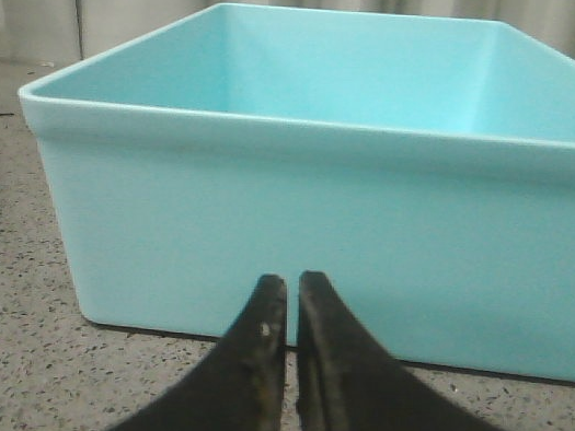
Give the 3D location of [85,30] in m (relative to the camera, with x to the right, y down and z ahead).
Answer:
(-0.251, -0.231, 0.667)

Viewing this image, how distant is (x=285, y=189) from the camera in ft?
0.621

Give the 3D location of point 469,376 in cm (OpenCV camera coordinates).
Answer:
(7.5, 6.6, 22.7)

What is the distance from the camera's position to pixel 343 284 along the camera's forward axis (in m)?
0.208

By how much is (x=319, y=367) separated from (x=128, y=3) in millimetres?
652

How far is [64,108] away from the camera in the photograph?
0.184m

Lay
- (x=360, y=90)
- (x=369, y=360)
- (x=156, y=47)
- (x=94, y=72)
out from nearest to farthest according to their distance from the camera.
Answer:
(x=369, y=360), (x=94, y=72), (x=156, y=47), (x=360, y=90)

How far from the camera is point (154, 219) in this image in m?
0.203

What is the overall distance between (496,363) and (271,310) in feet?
0.520

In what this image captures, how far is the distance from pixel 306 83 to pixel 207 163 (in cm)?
31.2

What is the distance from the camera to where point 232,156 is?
0.607 feet

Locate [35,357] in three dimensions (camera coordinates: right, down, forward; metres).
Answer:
(-0.103, 0.057, 0.226)

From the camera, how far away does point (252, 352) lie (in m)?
0.079

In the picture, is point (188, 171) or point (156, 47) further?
point (156, 47)

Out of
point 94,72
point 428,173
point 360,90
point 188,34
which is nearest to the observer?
point 428,173

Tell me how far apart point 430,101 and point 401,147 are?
0.323 m

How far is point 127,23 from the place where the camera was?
65.2 centimetres

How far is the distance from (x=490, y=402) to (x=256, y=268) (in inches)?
4.13

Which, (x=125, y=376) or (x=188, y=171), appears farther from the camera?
(x=125, y=376)

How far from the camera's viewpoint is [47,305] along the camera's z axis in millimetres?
255

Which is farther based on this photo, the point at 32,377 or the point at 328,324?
the point at 32,377

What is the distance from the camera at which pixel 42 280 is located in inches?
10.71

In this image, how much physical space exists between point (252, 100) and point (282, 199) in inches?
12.54
